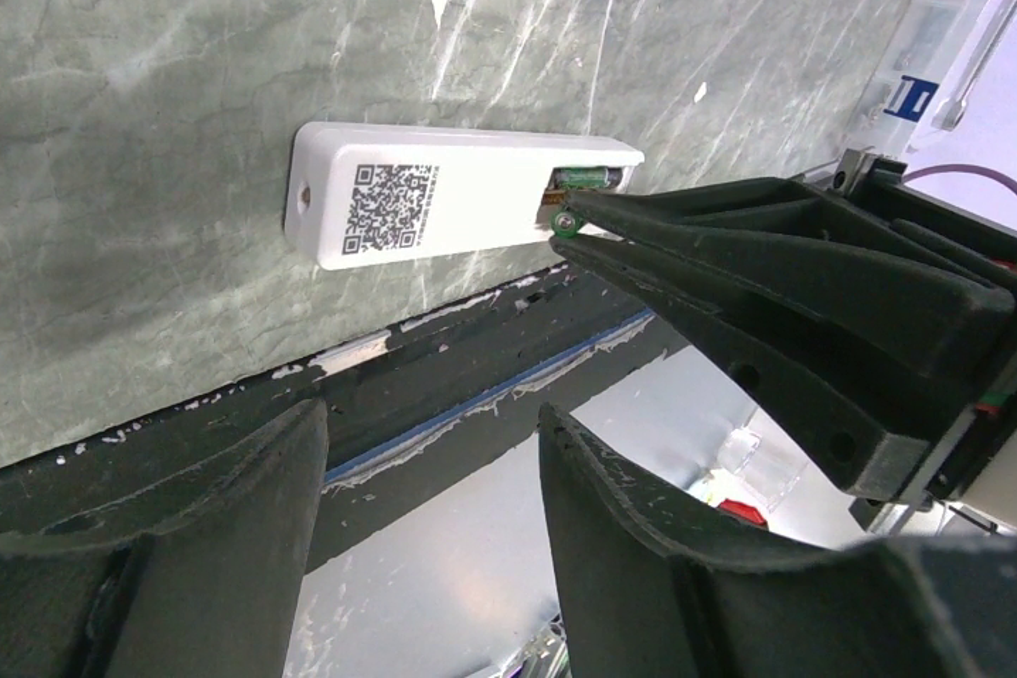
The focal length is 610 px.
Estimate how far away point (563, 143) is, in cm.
21.3
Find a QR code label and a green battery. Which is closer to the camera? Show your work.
QR code label: at (393, 186), depth ≈ 16.5 cm
Green battery: at (571, 179), depth ≈ 22.2 cm
Depths: 16.5 < 22.2
Closer to the camera: QR code label
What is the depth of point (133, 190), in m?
0.140
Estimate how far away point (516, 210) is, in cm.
20.7
